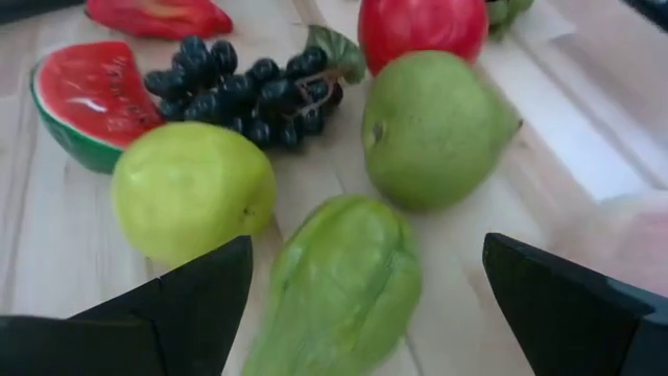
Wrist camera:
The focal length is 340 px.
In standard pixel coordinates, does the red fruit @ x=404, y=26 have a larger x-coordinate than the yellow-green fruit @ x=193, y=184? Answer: Yes
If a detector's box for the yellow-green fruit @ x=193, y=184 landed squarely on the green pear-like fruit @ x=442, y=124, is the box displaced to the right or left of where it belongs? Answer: Right
